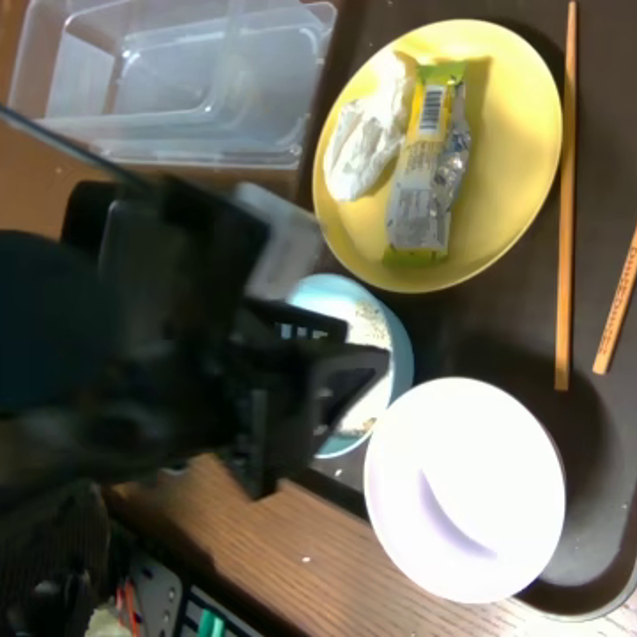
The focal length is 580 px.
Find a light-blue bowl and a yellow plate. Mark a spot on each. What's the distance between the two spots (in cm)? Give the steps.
Light-blue bowl: pixel (326, 294), depth ≈ 40.0 cm
Yellow plate: pixel (512, 89), depth ≈ 35.9 cm
Difference across the image ≈ 17.5 cm
Depth difference = 40.0 − 35.9 = 4.1 cm
Straight-line distance = √(difference across the image² + depth difference²) = √(17.5² + 4.1²) = 18.0 cm
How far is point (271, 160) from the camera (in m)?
0.48
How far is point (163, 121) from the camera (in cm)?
41.2
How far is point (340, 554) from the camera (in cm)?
40.3
